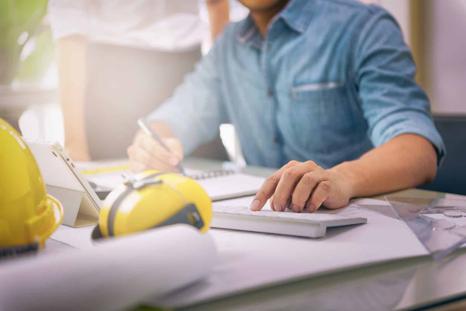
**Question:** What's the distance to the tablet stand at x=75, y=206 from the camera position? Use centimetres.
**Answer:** approx. 105.3 cm

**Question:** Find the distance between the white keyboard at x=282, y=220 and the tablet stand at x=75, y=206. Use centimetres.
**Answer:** approx. 32.8 cm

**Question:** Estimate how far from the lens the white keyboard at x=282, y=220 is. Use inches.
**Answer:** approx. 37.7 in

